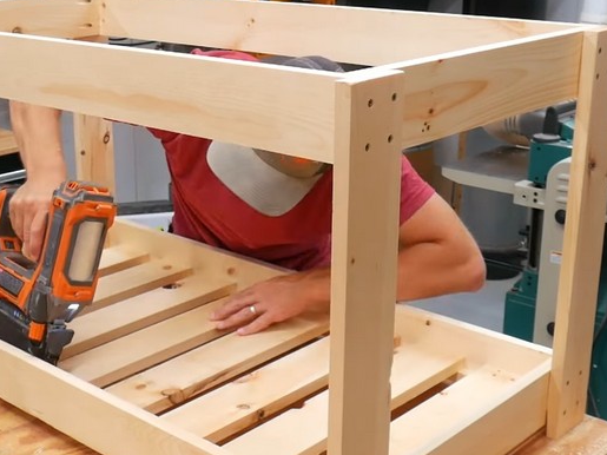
Looking at the point at (110,67) and the orange nail gun, what sits nearer the lens is the point at (110,67).
Of the man in red t-shirt and the point at (453,116), the more distant from the viewpoint is the man in red t-shirt.
Between the man in red t-shirt seen at (263,215) and the orange nail gun seen at (44,281), the distance is 1.7 feet.
The distance between the lens and the point at (146,83) is 5.1 feet.
Looking through the camera, the point at (486,76) is about 5.0 feet away.
